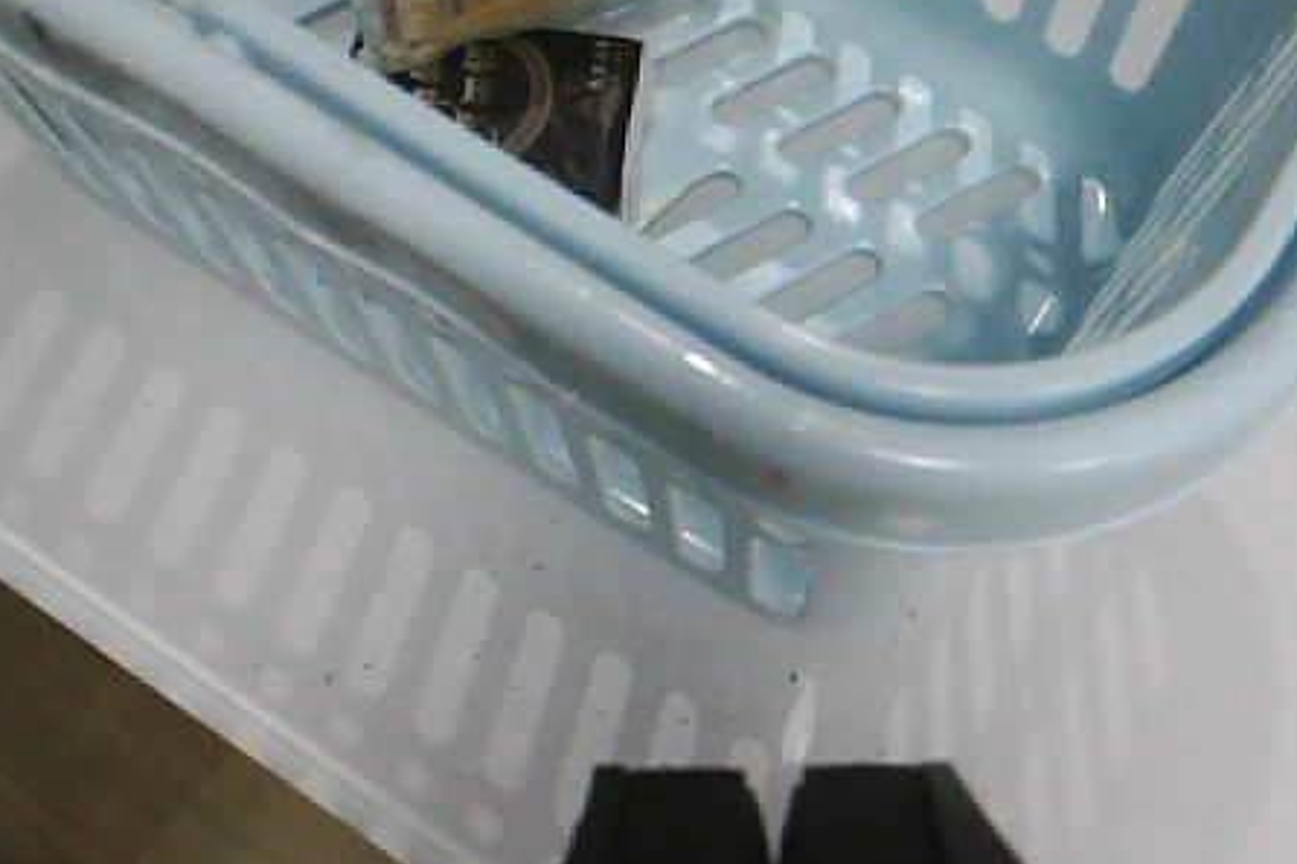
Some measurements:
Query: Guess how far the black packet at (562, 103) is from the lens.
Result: 36.1 cm
